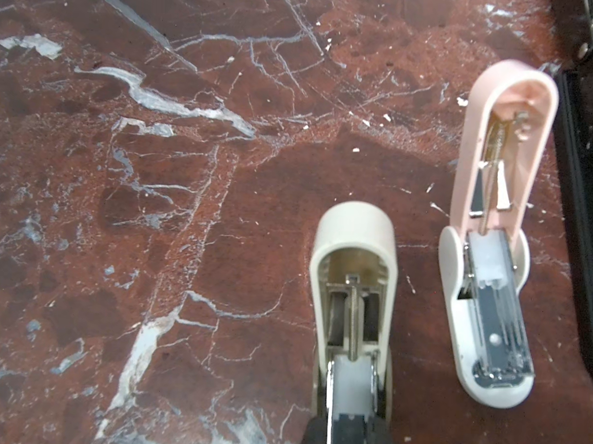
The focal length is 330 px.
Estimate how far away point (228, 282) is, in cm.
15.2
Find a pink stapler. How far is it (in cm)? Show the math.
Location: (515, 98)
Edges: (478, 401), (508, 61)
Apparent span = √((508 − 478)² + (401 − 61)²) = 341 px
Physical span ≈ 11.0 cm
Distance from the camera = focal length × physical span / apparent span = 330 × 11.0 / 341 = 10.6 cm
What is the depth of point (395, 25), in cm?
20.3
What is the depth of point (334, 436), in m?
0.09
